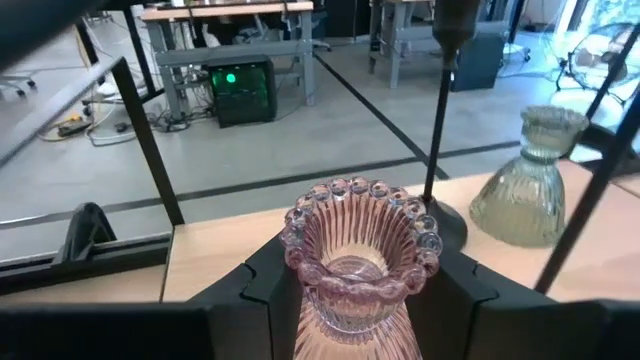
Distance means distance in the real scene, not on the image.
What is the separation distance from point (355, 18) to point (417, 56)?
56.64 inches

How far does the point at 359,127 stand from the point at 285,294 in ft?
8.656

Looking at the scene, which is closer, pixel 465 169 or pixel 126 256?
pixel 126 256

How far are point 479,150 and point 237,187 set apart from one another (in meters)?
1.650

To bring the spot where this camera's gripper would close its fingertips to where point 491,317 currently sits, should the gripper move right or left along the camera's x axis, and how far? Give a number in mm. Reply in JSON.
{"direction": "right", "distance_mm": 19}

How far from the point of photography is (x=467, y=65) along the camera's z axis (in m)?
3.022

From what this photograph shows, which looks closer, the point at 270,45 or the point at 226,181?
the point at 226,181

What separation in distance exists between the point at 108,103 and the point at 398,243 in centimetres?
373.4

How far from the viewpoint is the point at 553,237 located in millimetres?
235

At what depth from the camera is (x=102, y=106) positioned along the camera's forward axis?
123.17 inches

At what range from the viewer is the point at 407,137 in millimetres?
2461

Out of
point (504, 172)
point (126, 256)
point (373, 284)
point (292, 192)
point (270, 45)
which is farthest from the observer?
point (270, 45)

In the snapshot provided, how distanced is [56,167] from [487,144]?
120.85 inches

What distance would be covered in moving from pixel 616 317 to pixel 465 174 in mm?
2149

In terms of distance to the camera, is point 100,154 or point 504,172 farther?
point 100,154

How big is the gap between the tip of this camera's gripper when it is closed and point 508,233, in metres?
0.190

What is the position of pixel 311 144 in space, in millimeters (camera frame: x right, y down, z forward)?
(-79, -285, 2425)

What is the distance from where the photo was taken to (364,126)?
2.663m

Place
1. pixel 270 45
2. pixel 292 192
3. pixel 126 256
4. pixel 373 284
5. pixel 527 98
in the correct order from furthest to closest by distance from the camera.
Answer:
1. pixel 527 98
2. pixel 270 45
3. pixel 292 192
4. pixel 126 256
5. pixel 373 284

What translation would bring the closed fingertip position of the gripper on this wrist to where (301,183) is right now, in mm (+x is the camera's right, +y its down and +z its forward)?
(-137, -14, 1898)

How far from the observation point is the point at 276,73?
10.319ft

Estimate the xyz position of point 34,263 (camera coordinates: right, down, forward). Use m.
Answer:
(-0.268, 0.075, 0.299)

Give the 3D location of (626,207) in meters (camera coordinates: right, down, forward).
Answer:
(0.265, 0.022, 0.279)

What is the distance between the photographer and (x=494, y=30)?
2915 millimetres

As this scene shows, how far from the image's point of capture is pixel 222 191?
1962 millimetres

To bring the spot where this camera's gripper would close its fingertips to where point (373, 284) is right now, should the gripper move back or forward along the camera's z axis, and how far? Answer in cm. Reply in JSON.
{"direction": "back", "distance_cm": 3.2}

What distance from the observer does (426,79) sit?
3.624 m
